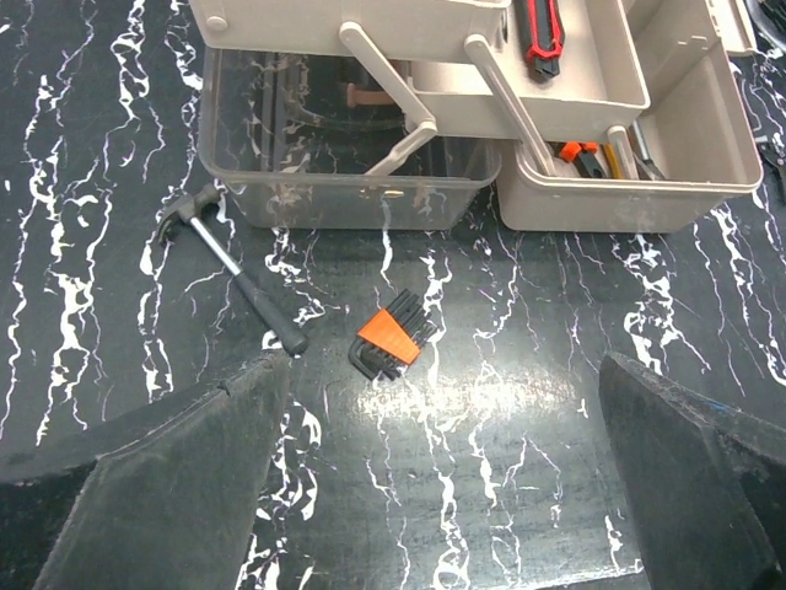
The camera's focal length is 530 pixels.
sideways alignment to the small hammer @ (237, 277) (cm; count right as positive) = -17.1
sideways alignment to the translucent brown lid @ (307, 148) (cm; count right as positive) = -13.1
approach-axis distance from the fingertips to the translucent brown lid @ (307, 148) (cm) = 34.7
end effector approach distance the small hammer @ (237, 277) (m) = 0.209
